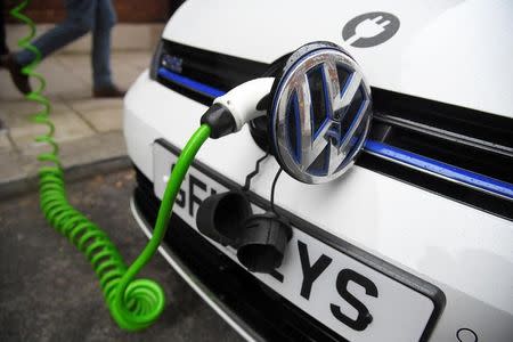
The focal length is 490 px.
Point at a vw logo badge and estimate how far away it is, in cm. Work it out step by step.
Pixel: (319, 113)
Endpoints: (312, 182), (326, 42)
Span in pixels = √((326 - 312)² + (182 - 42)²) = 141 px
Actual span ≈ 15.2 cm
Depth = focal length · actual span / span in pixels = 490 · 15.2 / 141 = 52.8 cm
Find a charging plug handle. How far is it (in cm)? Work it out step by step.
Pixel: (237, 107)
Endpoints: (210, 127), (274, 79)
Span in pixels = √((274 - 210)² + (127 - 79)²) = 80 px
Actual span ≈ 8.5 cm
Depth = focal length · actual span / span in pixels = 490 · 8.5 / 80 = 52.1 cm
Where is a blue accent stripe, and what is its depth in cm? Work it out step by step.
Pixel: (189, 83)
Endpoints: (159, 71), (221, 95)
Span in pixels = √((221 - 159)² + (95 - 71)²) = 66 px
Actual span ≈ 10.8 cm
Depth = focal length · actual span / span in pixels = 490 · 10.8 / 66 = 80.2 cm
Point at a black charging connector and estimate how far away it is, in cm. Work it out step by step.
Pixel: (219, 121)
Endpoints: (209, 108), (229, 133)
Span in pixels = √((229 - 209)² + (133 - 108)²) = 32 px
Actual span ≈ 3.4 cm
Depth = focal length · actual span / span in pixels = 490 · 3.4 / 32 = 52.1 cm
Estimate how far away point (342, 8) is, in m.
0.654
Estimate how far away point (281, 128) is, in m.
0.500
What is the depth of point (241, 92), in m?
0.530
